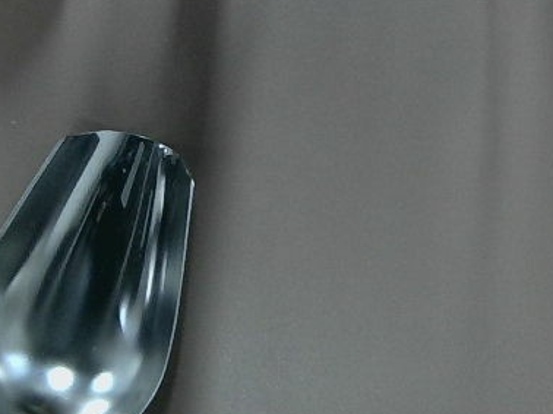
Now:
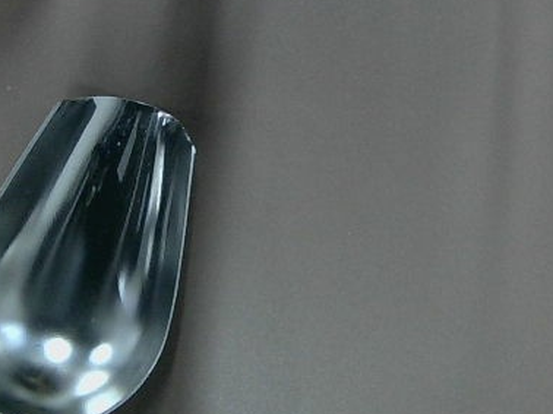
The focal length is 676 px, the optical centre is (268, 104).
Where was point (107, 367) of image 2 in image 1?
[108, 396]
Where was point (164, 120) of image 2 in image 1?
[164, 153]
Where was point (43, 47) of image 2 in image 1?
[47, 83]
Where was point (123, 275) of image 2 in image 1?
[124, 305]
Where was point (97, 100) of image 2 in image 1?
[100, 134]
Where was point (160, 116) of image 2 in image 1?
[160, 149]
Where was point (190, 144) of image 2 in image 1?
[189, 176]
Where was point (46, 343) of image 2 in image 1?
[48, 371]
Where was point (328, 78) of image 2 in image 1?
[322, 112]
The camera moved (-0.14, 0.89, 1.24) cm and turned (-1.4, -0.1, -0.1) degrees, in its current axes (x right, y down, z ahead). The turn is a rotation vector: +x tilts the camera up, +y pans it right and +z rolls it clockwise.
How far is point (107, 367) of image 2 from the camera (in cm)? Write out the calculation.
In image 1: (108, 396)
Lens distortion: small
With the camera's turn undone = (108, 396) rotated by (1.4, 0.1, 0.1) degrees = (110, 376)
Disparity in y = 376 − 367 = 9 px, too small to triangulate
Depth by eye ≈ 30.5 cm
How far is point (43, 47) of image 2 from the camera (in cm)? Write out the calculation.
In image 1: (47, 83)
Lens distortion: small
With the camera's turn undone = (47, 83) rotated by (1.4, 0.1, 0.1) degrees = (48, 66)
Disparity in y = 66 − 47 = 19 px
Pixels from centre = 66 − 104 = -38 px
Depth = (focal length × move down − pixels from centre × move ahead) ÷ disparity = (676 × 0.89 − (-38) × 1.24) ÷ 19 = (601.64 − (-47.12)) ÷ 19 = 648.76 ÷ 19 = 34.1 cm
